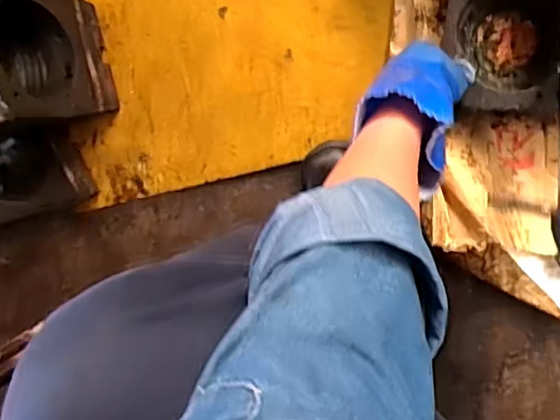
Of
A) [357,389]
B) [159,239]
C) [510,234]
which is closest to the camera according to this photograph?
[357,389]

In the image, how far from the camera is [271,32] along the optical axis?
692mm

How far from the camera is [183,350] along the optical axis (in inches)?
11.81

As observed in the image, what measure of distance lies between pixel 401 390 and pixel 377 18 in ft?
1.617

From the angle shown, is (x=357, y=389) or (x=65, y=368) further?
(x=65, y=368)

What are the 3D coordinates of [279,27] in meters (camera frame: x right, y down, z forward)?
(0.000, -0.231, 0.688)

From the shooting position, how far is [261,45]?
698 mm

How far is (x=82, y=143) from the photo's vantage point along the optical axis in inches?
32.47

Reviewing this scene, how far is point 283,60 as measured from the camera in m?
0.694

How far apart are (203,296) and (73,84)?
512 mm

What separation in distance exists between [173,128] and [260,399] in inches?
23.04

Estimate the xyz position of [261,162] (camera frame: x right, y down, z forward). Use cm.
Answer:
(-2.1, -6.4, 73.4)

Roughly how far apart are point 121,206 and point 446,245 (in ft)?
1.499

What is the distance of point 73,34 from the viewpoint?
72.1 centimetres

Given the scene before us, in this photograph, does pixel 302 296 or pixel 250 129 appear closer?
pixel 302 296

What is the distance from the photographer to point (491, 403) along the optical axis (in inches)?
27.37

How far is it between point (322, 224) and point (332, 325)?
0.061 metres

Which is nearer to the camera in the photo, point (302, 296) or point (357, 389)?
point (357, 389)

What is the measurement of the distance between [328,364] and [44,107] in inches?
21.92

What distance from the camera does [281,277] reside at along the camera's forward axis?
0.282 m

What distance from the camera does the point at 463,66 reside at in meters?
0.522

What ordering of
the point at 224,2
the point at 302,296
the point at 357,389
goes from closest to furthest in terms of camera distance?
the point at 357,389, the point at 302,296, the point at 224,2

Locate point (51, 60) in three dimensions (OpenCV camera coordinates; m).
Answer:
(-0.281, -0.193, 0.737)
